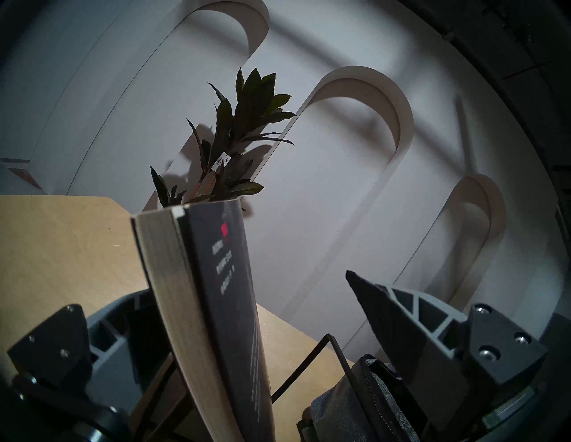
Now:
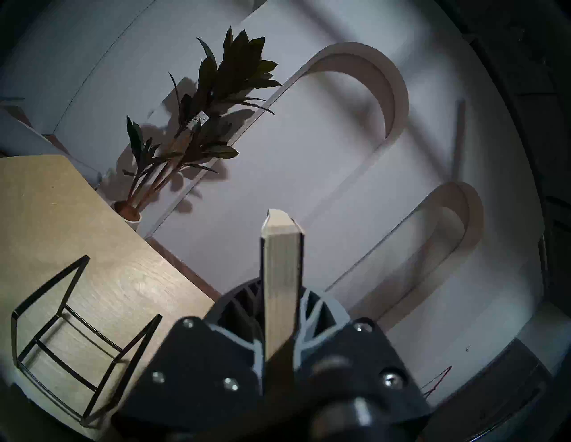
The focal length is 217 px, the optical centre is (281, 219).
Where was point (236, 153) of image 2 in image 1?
[261, 188]
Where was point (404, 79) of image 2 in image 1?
[402, 91]
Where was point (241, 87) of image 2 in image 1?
[257, 124]
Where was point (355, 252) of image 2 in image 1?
[395, 265]
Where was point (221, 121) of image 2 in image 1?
[242, 160]
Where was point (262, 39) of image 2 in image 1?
[273, 75]
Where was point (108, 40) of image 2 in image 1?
[112, 97]
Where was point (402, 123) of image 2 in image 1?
[409, 132]
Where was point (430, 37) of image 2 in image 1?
[415, 46]
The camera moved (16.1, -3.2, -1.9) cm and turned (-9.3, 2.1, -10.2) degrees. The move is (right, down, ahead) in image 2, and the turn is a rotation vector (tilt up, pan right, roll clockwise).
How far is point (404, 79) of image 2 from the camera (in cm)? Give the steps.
In image 1: (402, 91)
Lens distortion: too large to triangulate
Depth by eye ≈ 133.6 cm
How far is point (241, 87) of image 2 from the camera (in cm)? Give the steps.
In image 1: (257, 124)
Lens distortion: too large to triangulate
Depth by eye ≈ 113.6 cm
